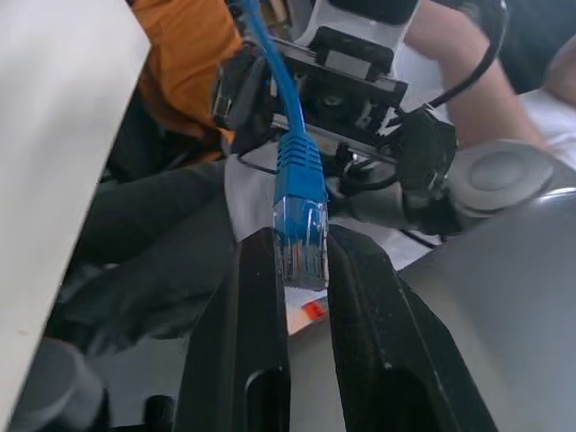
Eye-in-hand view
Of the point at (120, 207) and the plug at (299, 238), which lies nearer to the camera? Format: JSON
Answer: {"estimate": "plug at (299, 238)"}
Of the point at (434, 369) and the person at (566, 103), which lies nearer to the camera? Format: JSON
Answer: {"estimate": "point at (434, 369)"}
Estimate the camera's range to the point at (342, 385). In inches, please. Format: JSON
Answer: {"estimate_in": 3.0}
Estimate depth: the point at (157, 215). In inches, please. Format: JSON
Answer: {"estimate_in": 32.7}
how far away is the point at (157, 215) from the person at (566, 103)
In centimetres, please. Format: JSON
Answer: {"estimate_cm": 84.2}
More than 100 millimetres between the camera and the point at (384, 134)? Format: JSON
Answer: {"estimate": true}
